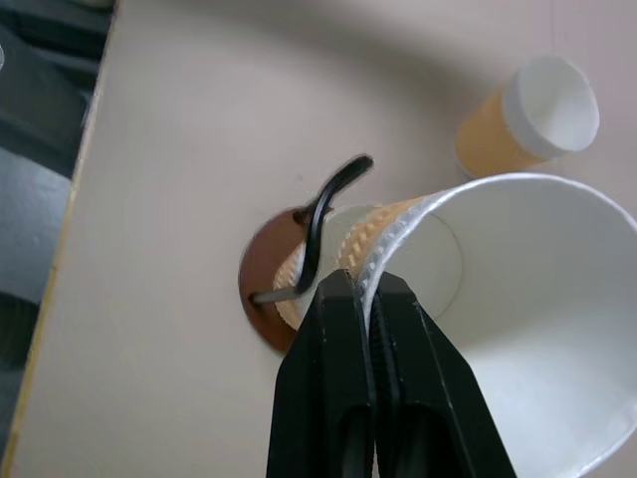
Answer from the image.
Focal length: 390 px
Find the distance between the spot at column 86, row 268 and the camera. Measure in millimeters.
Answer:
241
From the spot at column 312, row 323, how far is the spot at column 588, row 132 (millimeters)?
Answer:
312
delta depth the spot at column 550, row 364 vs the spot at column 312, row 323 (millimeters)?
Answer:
38
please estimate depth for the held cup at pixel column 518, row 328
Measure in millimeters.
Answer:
124
